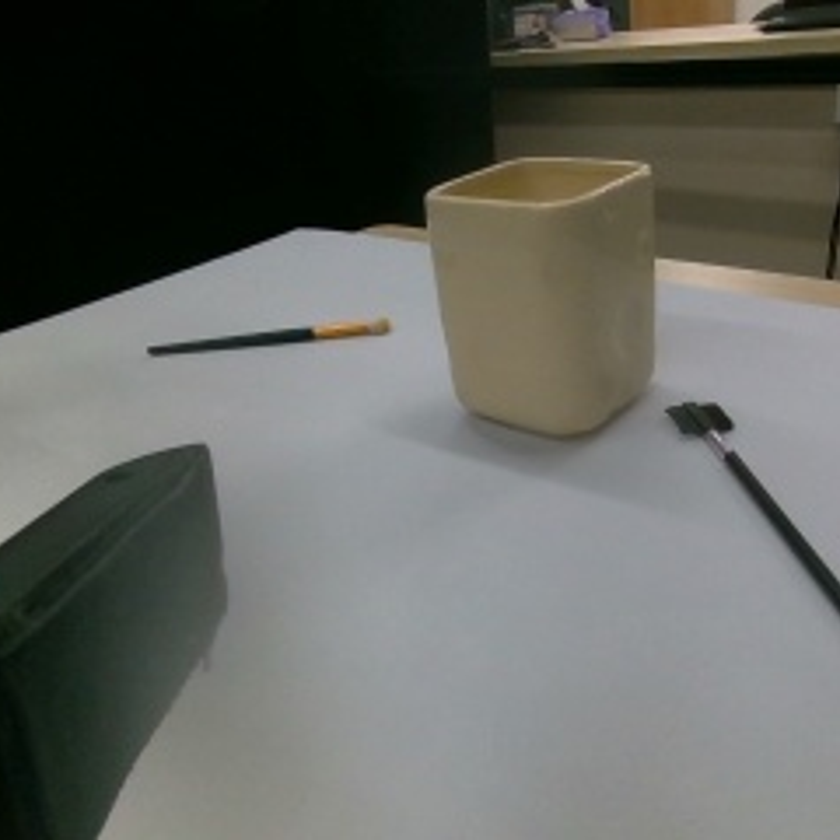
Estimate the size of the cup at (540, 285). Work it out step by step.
Physical size ~ 13.7 cm
Edges: (540, 159), (540, 432)
Size in pixels = 432 - 159 = 273 px
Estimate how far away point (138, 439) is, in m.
0.396
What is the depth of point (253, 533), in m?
0.315
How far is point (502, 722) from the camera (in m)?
0.222
